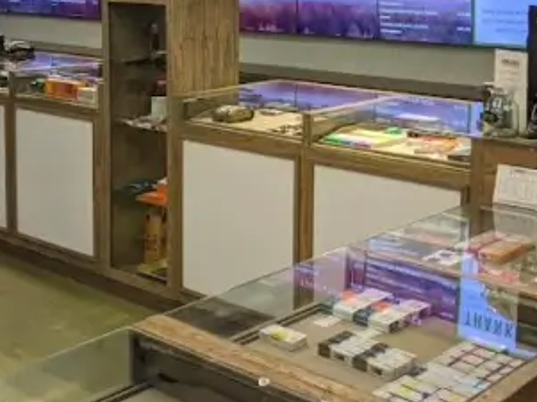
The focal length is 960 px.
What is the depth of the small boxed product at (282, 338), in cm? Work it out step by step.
Opposite edges: (260, 329), (306, 344)
Actual span ≈ 10.9 cm
Apparent span = √((306 − 260)² + (344 − 329)²) = 48 px
Depth = focal length × actual span ÷ apparent span = 960 × 10.9 ÷ 48 = 218.0 cm
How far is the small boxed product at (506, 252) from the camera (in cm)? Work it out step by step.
Opposite edges: (479, 259), (532, 242)
Actual span ≈ 16.1 cm
Apparent span = √((532 − 479)² + (259 − 242)²) = 56 px
Depth = focal length × actual span ÷ apparent span = 960 × 16.1 ÷ 56 = 276.0 cm
